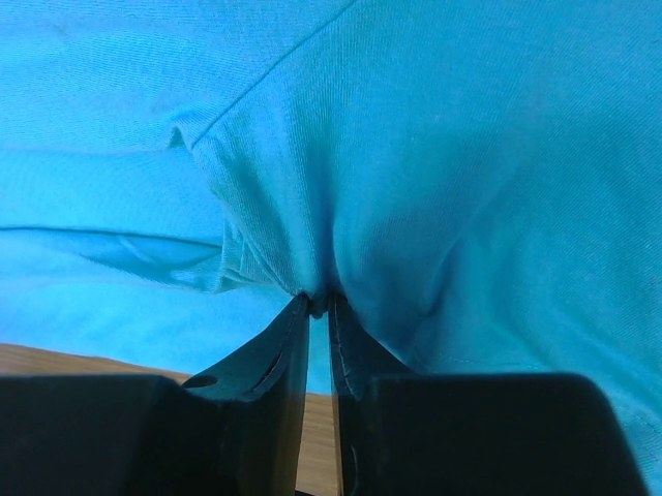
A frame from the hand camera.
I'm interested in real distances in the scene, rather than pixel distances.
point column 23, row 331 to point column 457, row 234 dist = 254 millimeters.
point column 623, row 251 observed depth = 110 millimeters.
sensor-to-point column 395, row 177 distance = 118 millimeters.
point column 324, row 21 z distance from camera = 102 millimeters.
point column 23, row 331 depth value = 238 millimeters.
